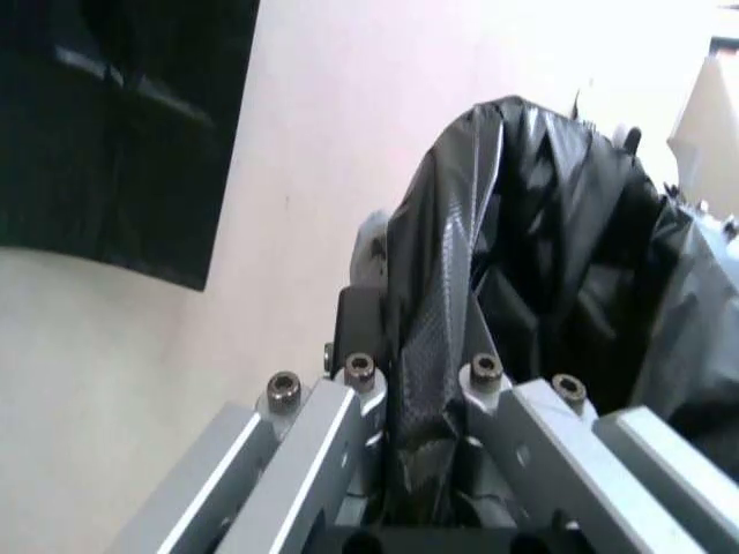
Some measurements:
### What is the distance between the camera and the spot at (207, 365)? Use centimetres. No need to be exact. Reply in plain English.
From the viewpoint of this photo, the spot at (207, 365) is 46 centimetres away.

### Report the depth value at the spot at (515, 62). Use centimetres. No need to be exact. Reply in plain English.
The distance between the lens and the spot at (515, 62) is 76 centimetres.

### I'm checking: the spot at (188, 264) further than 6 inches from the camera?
Yep

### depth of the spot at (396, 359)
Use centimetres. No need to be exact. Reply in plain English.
In this image, the depth of the spot at (396, 359) is roughly 10 centimetres.

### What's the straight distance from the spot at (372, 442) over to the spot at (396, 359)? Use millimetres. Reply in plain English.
The segment joining the spot at (372, 442) and the spot at (396, 359) has a length of 18 millimetres.

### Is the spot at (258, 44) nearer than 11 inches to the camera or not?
Nope

